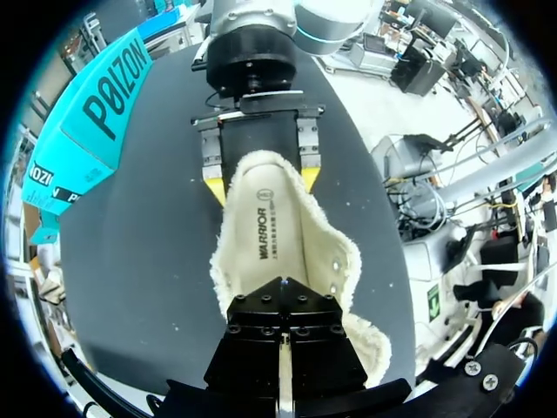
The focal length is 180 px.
Seen from the camera, the insole at <271, 236> lies at a depth of 7 in.
In camera coordinates, pixel <326, 67> has a depth of 49 in.
In this photo, of pixel <386, 293> and pixel <343, 77>, the more distant one is pixel <343, 77>.
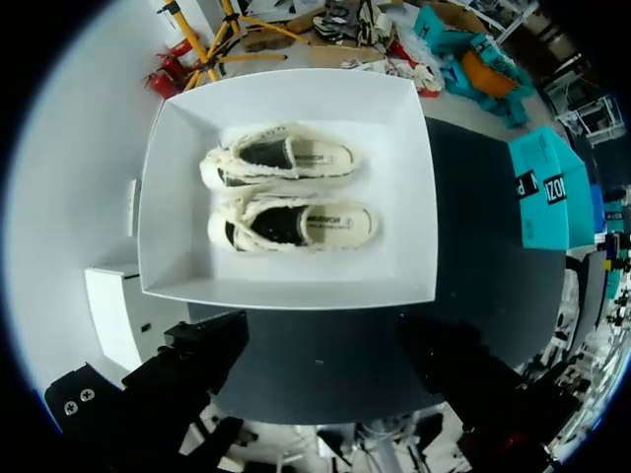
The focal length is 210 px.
Seen from the camera, pixel <366, 178> lies at a depth of 14 in.
In camera coordinates, the shoes at <281, 225> has a depth of 11 in.
In this photo, of pixel <328, 214> and the white shoebox at <415, 198>, the more distant one is pixel <328, 214>.
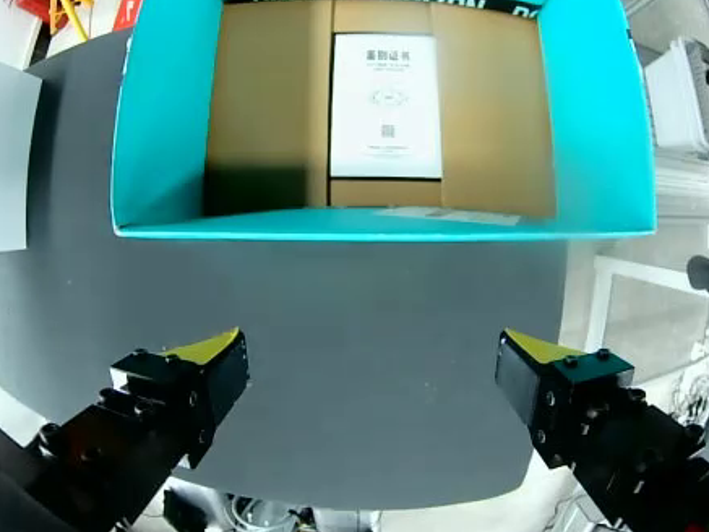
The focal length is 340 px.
Seen from the camera, pixel <625, 368> lies at a depth of 3 in.
In camera coordinates, pixel <317, 417> has a depth of 15 in.
In this photo, of pixel <302, 8> and pixel <669, 234>, the more distant one is pixel <669, 234>.
